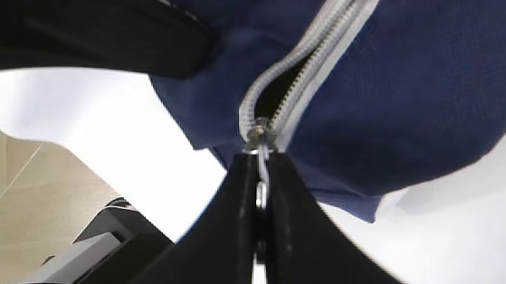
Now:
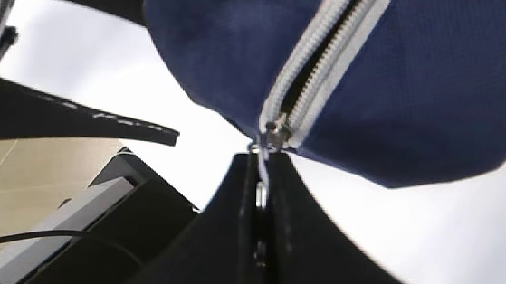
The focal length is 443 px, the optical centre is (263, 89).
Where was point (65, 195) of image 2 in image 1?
[49, 253]
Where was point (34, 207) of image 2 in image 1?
[16, 266]
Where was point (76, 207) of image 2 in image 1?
[60, 264]
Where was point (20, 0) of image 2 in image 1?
hidden
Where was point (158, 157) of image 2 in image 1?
[149, 202]
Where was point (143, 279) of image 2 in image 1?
on the gripper
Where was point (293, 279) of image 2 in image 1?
on the gripper
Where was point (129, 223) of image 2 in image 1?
[115, 281]
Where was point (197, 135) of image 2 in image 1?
[189, 178]
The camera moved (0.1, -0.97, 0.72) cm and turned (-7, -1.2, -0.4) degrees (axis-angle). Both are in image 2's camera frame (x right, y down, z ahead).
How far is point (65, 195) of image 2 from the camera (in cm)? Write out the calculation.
Same point in image 1: (49, 253)
Lens distortion: small
With the camera's turn undone = (49, 253) rotated by (7, 1.2, 0.4) degrees = (67, 191)
Shift in y = 191 - 195 = -4 px, too small to triangulate
Depth ~ 114.9 cm
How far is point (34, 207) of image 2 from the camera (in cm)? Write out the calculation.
Same point in image 1: (16, 266)
Lens distortion: small
With the camera's turn undone = (16, 266) rotated by (7, 1.2, 0.4) degrees = (36, 203)
Shift in y = 203 - 207 = -4 px, too small to triangulate
Depth ~ 117.4 cm
